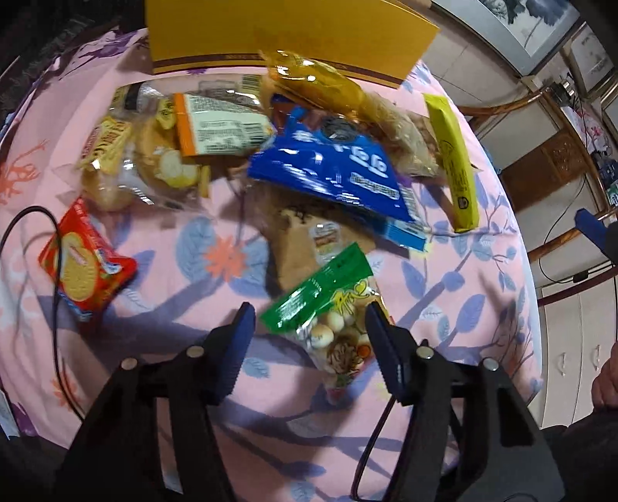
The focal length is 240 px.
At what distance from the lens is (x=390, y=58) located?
0.702ft

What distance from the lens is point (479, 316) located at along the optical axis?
17.5 centimetres

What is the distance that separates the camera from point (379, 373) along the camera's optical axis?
5.40 inches

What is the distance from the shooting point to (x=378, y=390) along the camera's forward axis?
0.436ft

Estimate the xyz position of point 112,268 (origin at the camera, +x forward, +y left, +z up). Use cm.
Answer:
(10.0, 11.0, -1.3)

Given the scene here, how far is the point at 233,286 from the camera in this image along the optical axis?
0.438ft

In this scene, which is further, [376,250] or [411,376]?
[376,250]

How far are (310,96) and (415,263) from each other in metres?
0.159

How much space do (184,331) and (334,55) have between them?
0.302 metres

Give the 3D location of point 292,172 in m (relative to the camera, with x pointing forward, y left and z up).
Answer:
(0.113, 0.008, 0.036)

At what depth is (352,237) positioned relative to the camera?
5.60 inches

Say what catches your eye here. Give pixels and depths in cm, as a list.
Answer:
- green snack bag (328, 309): 11.3 cm

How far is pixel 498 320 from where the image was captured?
0.595 ft

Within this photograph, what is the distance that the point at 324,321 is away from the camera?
111 millimetres

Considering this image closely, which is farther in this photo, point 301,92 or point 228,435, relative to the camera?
point 301,92

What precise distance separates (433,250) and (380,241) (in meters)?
0.055

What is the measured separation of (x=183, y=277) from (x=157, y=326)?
0.115ft
